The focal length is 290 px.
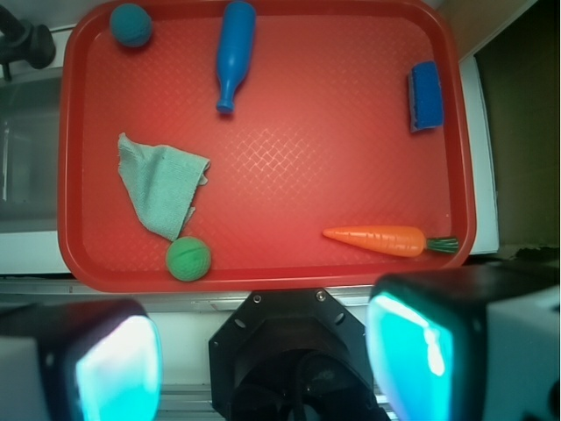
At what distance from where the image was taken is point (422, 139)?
29.6 centimetres

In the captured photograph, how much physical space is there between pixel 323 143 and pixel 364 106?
59mm

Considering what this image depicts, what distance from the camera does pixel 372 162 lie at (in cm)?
29.3

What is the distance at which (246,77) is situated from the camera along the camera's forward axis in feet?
0.966

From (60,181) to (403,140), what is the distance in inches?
13.61

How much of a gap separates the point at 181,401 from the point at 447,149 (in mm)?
373

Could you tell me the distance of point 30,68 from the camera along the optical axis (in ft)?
0.964

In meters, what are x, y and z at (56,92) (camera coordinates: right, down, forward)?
(-0.226, -0.132, 0.293)

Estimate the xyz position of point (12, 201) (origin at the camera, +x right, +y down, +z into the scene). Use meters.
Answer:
(-0.270, -0.014, 0.286)

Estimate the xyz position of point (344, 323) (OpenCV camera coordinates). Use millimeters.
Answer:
(70, 99, 260)

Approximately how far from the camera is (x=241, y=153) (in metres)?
0.290

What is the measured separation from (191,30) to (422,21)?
0.253 meters

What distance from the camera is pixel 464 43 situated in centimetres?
28.4

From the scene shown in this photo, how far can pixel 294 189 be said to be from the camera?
0.952ft

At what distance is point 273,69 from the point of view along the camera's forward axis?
0.970 ft

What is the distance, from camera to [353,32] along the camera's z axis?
11.86 inches

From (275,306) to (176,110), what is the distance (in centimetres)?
21.6

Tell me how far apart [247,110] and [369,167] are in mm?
137
